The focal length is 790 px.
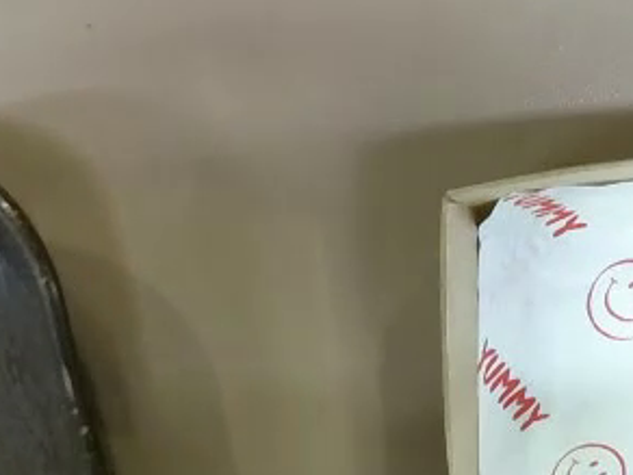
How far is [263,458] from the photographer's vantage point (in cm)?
17.6

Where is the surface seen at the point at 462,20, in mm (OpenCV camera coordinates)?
(28, -44, 151)

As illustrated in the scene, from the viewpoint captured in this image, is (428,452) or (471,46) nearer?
(471,46)

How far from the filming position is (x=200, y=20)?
0.155m

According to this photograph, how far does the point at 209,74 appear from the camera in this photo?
0.157 meters

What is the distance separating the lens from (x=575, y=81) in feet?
0.499

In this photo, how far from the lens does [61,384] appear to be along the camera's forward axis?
17.0 centimetres

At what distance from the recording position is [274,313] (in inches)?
6.60

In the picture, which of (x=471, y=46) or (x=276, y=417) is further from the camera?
(x=276, y=417)

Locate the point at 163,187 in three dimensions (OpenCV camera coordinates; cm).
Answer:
(-3.2, -1.1, 16.3)

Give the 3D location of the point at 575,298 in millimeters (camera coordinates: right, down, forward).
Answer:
(54, 12, 158)

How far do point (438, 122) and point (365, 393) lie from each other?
6.1cm

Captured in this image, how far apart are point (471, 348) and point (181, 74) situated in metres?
0.081

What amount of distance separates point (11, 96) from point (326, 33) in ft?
0.225

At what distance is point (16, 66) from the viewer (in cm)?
15.9

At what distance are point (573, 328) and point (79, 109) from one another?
11.5cm

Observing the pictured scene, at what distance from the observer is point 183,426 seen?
0.175 metres

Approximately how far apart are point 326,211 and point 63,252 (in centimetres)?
5.8

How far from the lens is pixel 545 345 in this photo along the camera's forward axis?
0.529 ft

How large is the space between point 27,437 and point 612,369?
136 mm
